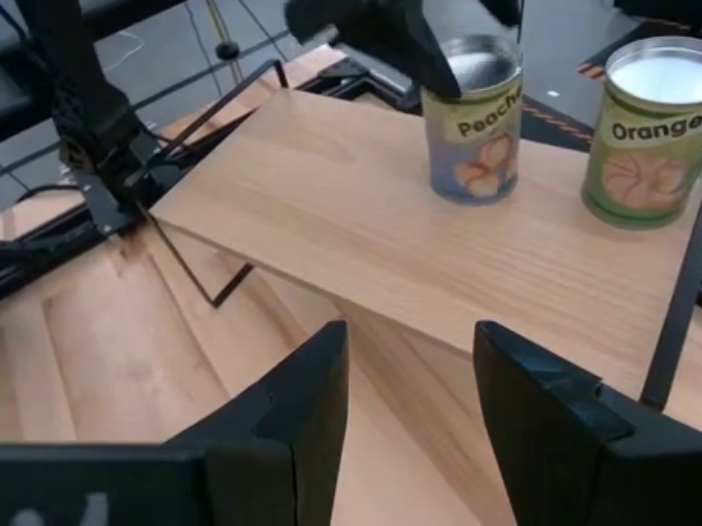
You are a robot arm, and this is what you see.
How far does the hand have to reach forward to get level with the can located at (675, 75)?
a) 0.292 metres
b) 0.438 metres
c) 0.195 metres
d) 0.656 metres
c)
Quick one: lateral offset from the jaws to the can located at (675, 75)?
a) left 0.158 metres
b) right 0.158 metres
b)
